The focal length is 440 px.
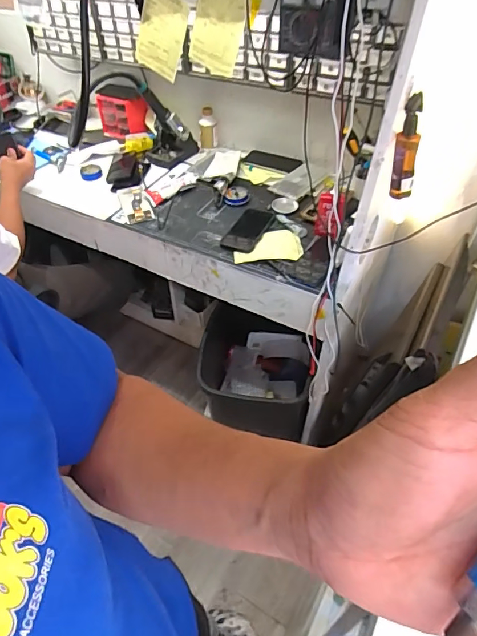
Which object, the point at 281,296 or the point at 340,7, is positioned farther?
the point at 281,296

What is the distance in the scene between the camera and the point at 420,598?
0.172m

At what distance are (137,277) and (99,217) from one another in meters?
0.725

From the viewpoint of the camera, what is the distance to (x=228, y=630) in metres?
1.106

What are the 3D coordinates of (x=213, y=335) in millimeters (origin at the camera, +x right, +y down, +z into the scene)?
(-88, 56, 1408)

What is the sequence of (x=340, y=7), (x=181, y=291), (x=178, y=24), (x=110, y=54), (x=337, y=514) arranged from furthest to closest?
(x=181, y=291), (x=110, y=54), (x=178, y=24), (x=340, y=7), (x=337, y=514)

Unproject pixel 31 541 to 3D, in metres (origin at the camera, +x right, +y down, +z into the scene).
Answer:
(-0.081, 0.086, 0.166)

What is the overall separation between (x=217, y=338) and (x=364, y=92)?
0.786 m

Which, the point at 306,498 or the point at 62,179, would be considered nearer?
the point at 306,498

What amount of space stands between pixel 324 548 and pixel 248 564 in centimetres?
122.7

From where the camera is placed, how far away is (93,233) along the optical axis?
1110mm

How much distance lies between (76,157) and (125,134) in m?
0.168

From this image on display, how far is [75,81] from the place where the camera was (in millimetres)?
1301

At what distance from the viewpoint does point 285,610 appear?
1193 millimetres

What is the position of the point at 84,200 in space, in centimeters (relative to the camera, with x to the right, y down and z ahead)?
(-40.4, -30.5, 111.1)

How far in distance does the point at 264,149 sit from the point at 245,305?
0.564 meters

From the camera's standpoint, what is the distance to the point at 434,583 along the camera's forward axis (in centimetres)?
17.1

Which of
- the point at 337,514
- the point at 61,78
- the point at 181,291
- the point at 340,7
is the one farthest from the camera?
the point at 181,291

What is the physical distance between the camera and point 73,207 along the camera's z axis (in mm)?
1088

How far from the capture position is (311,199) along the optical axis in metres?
1.119

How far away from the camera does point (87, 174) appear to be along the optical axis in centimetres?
117.4

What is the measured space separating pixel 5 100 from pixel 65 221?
59.5 cm

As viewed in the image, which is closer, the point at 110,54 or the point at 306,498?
the point at 306,498
